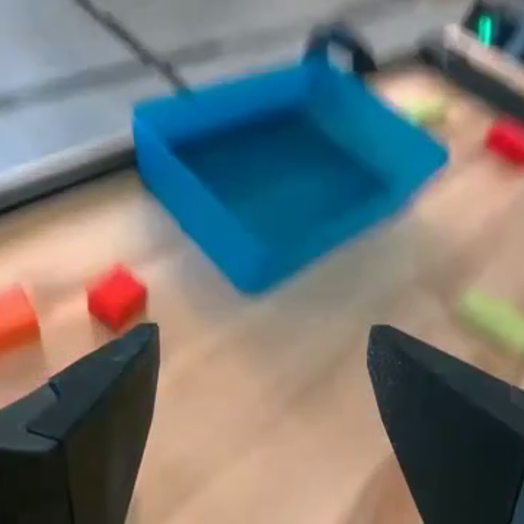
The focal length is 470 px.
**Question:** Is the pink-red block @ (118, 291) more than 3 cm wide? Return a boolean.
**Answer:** true

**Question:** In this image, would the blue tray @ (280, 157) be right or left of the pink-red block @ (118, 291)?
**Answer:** right

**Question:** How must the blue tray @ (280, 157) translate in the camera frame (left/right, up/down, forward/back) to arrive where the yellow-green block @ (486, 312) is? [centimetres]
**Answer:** right by 16.8 cm, down by 15.3 cm and back by 9.2 cm

